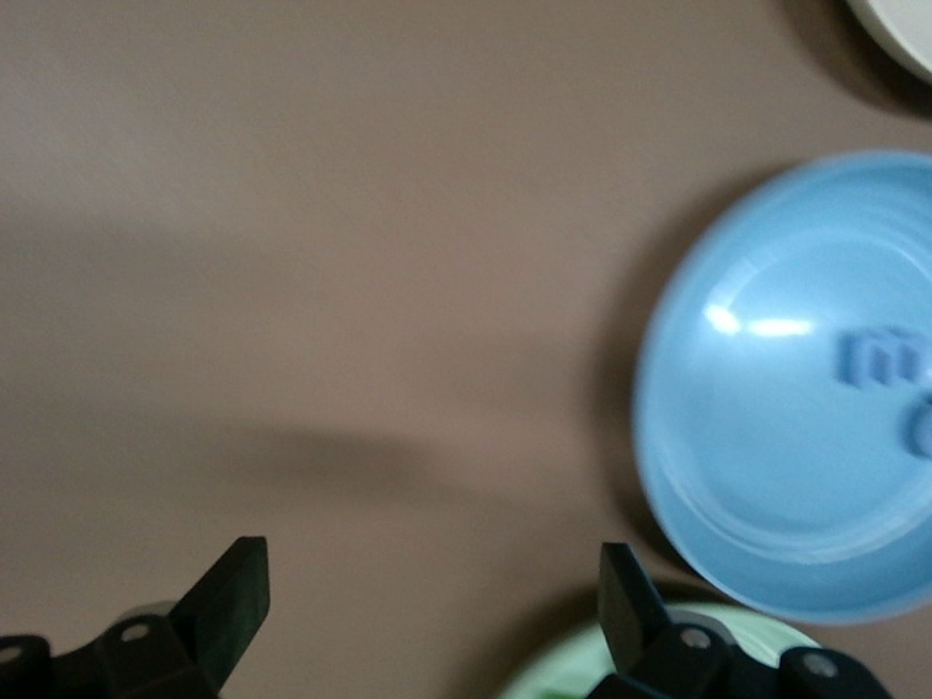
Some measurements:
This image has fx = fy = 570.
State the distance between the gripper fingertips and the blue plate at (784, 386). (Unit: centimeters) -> 18.0
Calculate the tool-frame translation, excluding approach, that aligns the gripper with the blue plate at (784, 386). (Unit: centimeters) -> right by 15.0; up by 4.1
